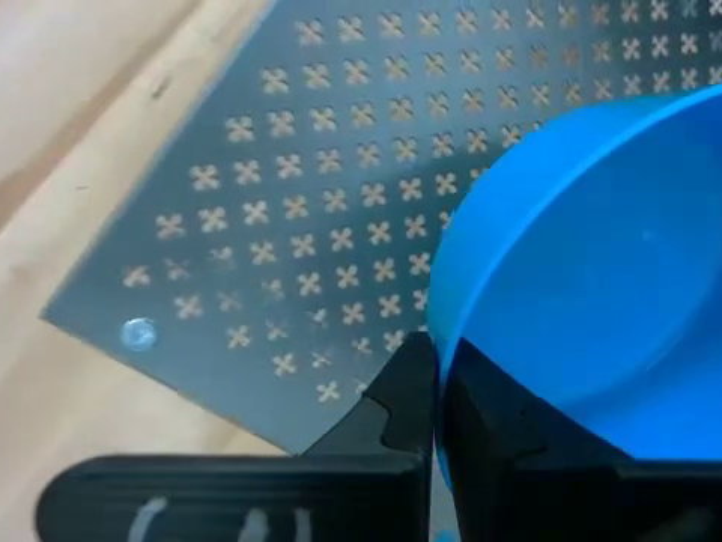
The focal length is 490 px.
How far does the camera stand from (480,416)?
0.070 metres

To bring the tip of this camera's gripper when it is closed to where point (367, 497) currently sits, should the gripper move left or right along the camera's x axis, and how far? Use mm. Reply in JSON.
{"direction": "left", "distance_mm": 18}

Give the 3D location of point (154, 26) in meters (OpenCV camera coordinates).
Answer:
(-0.101, -0.120, 0.245)

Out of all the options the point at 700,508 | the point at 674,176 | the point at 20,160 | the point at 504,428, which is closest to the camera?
the point at 700,508

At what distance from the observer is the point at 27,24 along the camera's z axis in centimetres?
23.6

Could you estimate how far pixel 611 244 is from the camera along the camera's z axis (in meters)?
0.127

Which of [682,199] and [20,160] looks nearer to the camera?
[682,199]

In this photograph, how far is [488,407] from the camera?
0.232 feet

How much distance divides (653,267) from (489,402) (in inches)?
3.53

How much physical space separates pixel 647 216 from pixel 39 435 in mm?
303

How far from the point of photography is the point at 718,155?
0.115m

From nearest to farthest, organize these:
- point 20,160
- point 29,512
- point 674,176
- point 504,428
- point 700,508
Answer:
point 700,508
point 504,428
point 674,176
point 20,160
point 29,512

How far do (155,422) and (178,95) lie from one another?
176 mm

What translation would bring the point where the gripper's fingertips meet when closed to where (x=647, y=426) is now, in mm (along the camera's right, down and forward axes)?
(66, 26, 28)

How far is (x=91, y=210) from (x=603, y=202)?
23.9cm

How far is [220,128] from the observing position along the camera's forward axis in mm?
136

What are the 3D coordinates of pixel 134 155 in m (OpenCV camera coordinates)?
(-0.113, -0.058, 0.253)

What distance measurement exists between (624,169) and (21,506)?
33.0 centimetres

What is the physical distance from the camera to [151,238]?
0.137m

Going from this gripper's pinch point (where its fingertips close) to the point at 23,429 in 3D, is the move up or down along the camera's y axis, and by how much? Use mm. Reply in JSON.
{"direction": "down", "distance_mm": 64}

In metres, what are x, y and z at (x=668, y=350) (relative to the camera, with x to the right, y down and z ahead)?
(0.094, 0.024, 0.142)

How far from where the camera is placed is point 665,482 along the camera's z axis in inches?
1.30

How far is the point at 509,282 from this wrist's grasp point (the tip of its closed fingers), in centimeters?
3.3

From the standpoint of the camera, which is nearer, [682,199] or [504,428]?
[504,428]

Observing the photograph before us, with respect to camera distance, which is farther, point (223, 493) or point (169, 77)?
point (169, 77)

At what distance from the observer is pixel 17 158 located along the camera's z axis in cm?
24.4

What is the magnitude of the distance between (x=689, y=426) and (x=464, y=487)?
0.094 m
